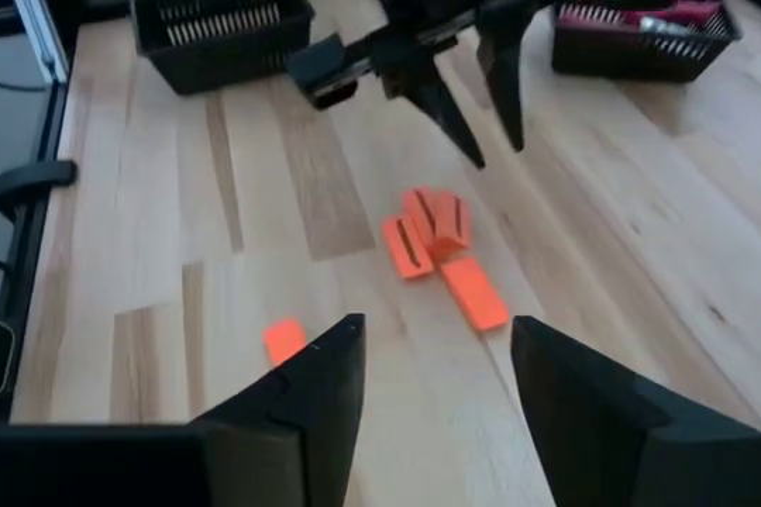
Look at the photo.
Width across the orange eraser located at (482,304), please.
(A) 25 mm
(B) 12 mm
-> (A)
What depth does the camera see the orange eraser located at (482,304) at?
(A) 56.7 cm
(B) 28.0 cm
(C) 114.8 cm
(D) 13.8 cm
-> (B)
